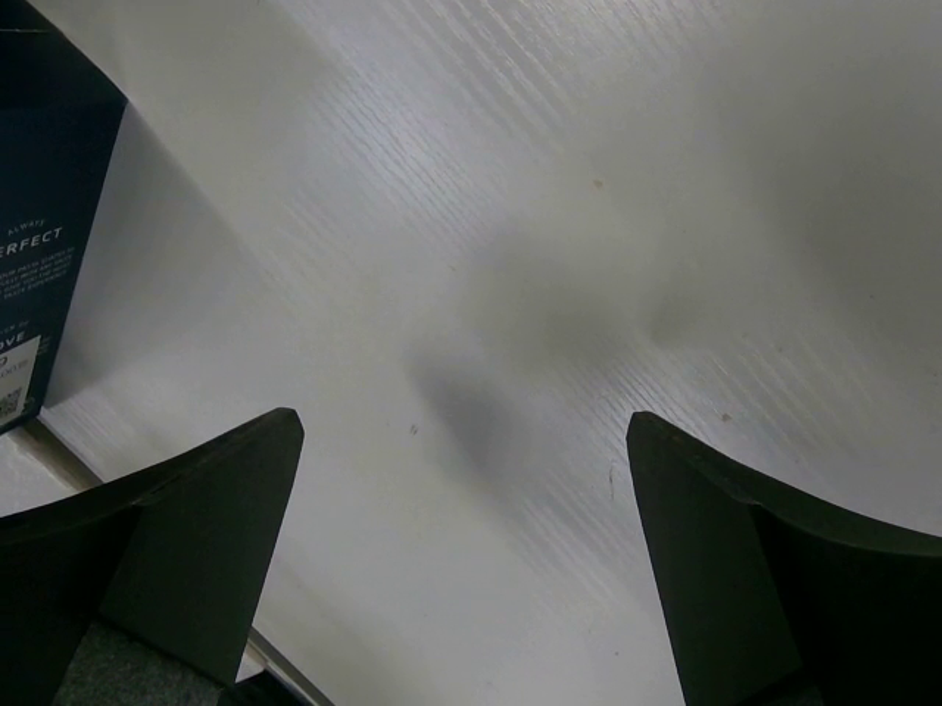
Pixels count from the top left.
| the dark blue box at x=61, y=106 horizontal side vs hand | left |
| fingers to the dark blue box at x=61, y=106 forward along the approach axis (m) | 0.083 |
